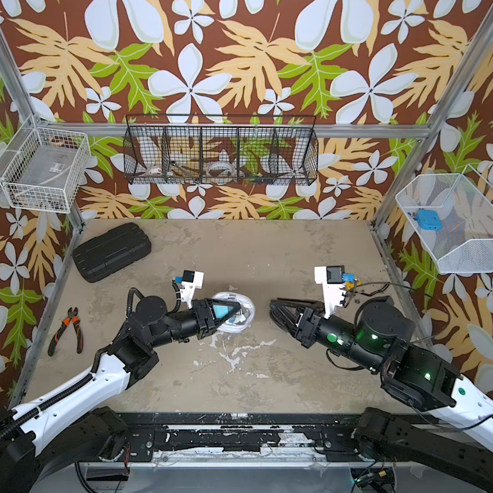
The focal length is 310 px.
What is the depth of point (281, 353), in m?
0.91
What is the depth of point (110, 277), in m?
1.07
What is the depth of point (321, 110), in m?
0.92
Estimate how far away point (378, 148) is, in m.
1.02
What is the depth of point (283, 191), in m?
1.17
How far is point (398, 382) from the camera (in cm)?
46.6
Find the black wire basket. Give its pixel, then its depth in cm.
(267, 150), 99.2 cm
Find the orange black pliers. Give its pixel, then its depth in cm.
(72, 312), 97.4 cm
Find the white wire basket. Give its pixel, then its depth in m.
(40, 169), 0.869 m
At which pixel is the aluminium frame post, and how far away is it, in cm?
(33, 114), 90.5 cm
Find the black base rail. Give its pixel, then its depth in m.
(335, 436), 0.768 m
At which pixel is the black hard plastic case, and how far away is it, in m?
(93, 259), 1.043 m
